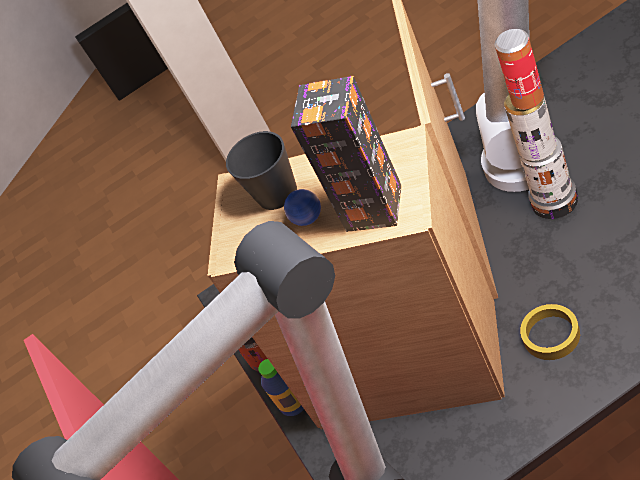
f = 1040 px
> How much farther off is the point at (226, 367) than the bottle at (278, 390)?
1.27 m
> Estimate the camera's range to the cup at (256, 161).
1.50 m
> How much farther than the ball at (302, 207) is the can at (548, 176) from the camera?
0.39 m
